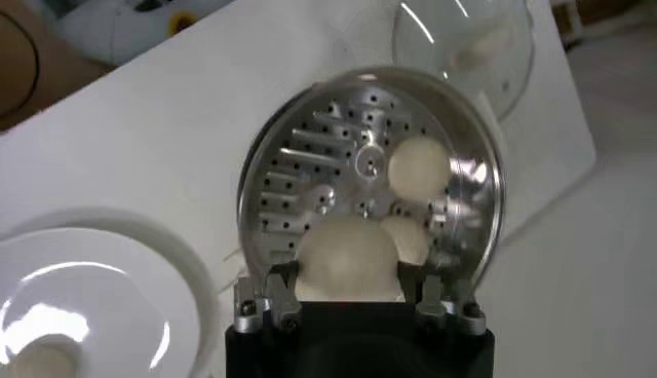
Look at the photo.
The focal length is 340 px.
**Depth estimate for point (174,335), please. In centimeters, please. Answer in JSON.**
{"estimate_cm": 50.1}

**Find the depth of point (331,295). In centimeters, please. Answer in JSON.**
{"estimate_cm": 20.6}

**I want to know how far point (225,127) is from the camera. In centimeters, please. Answer in JSON.**
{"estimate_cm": 48.5}

**How far away does point (23,238) sit from the point where this was shot (centimeters)? Answer in JSON.**
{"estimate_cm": 42.2}

**Does point (585,154) lie farther from the camera than point (23,66)? Answer in JSON.**
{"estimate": false}

